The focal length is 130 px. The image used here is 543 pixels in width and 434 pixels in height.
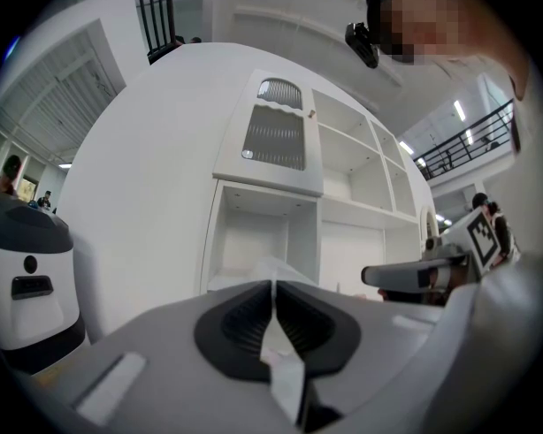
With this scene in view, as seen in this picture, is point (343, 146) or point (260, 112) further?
point (343, 146)

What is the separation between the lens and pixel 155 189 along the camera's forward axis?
0.48 m

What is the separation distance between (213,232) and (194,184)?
1.154 feet

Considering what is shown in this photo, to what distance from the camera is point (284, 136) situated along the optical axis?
0.38 meters

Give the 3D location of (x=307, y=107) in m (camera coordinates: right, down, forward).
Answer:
(0.147, -0.446, 0.440)

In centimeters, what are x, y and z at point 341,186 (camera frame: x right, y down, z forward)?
(41.0, -17.4, 71.6)

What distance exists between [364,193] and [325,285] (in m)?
0.52

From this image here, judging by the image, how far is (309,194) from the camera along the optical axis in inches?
14.21

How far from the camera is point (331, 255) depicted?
61.2 cm

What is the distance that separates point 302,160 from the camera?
36.8 cm

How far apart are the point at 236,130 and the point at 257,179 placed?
17.5 centimetres

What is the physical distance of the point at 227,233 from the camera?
20.43 inches

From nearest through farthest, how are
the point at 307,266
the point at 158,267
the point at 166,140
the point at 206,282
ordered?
the point at 206,282 < the point at 307,266 < the point at 158,267 < the point at 166,140

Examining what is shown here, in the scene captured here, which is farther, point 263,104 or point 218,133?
point 218,133

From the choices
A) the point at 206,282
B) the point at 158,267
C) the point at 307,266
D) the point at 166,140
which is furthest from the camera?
the point at 166,140

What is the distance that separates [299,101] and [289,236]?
0.57 metres

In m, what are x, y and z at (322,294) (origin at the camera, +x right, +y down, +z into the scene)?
(0.032, 0.049, 0.074)

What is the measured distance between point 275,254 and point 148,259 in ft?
1.76

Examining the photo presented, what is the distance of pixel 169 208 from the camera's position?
47.8 centimetres

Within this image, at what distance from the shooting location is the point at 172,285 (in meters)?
0.42

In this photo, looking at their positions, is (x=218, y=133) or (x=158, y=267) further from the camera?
(x=218, y=133)

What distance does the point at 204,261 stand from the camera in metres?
0.27

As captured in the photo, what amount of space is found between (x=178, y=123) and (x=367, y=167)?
1081 mm
